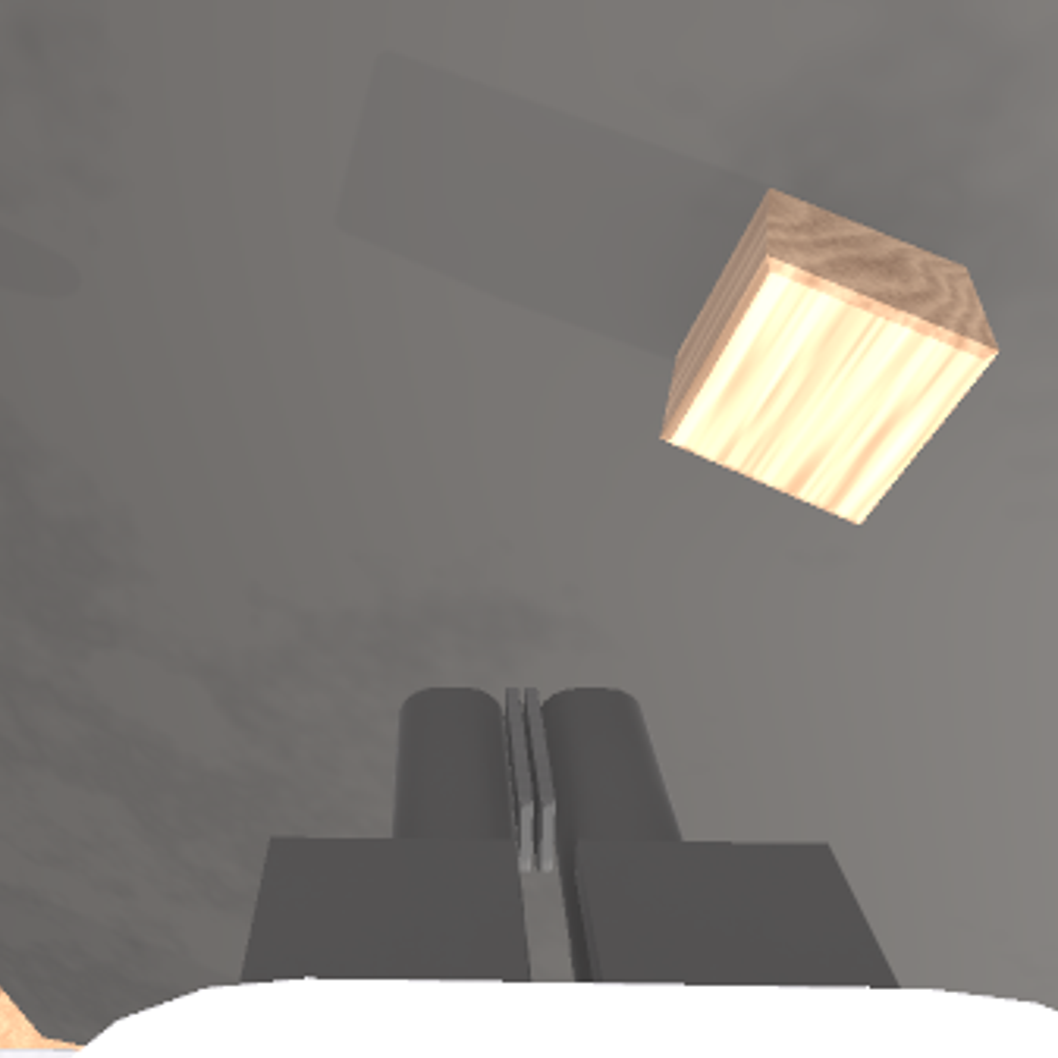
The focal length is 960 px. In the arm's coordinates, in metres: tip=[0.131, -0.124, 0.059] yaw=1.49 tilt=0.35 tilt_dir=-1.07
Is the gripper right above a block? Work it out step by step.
Block: pixel (827, 356)
Spot straight below the gripper: (590, 480)
Error right in the picture ≈ 0.028 m
Error up in the picture ≈ 0.039 m
Picture right, in the arm's axes = (cos(yaw), sin(yaw)) = (cos(1.49), sin(1.49)) = (0.081, 0.997)
Picture up, in the arm's axes = (-sin(yaw), cos(yaw)) = (-0.997, 0.081)
Move = error right × picture right + error up × picture up = 0.028 × (0.081, 0.997) + 0.039 × (-0.997, 0.081) = (-0.037, 0.031) m
Target = tip + move = (0.131, -0.124) + (-0.037, 0.031) = (0.094, -0.093) m
Length of the move = √((-0.037)² + 0.031²) = 0.048 m
Lined up (within 0.02 m)? 0.048 ≥ 0.02, so no
